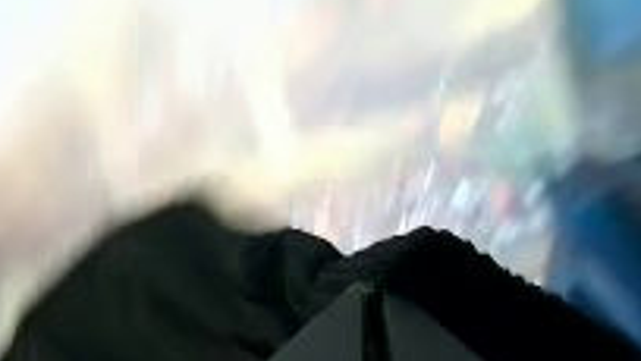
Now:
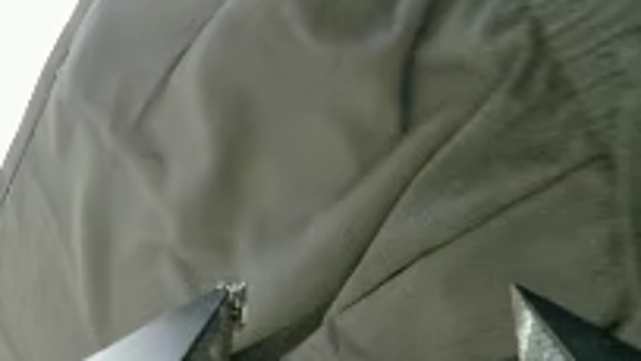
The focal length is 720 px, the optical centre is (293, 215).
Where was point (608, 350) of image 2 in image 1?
on the gripper
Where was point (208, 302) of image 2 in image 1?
on the gripper
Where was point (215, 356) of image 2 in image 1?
on the gripper
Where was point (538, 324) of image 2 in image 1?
on the gripper
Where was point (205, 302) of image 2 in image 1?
on the gripper
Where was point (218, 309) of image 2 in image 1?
on the gripper
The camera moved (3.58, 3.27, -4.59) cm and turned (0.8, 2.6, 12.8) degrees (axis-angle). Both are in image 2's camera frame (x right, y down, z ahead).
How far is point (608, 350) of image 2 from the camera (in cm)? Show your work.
Same point in image 1: it moves with the camera, so can't triangulate
Depth ≈ 12.8 cm
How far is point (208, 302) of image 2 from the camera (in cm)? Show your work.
Same point in image 1: it moves with the camera, so can't triangulate
Depth ≈ 15.3 cm
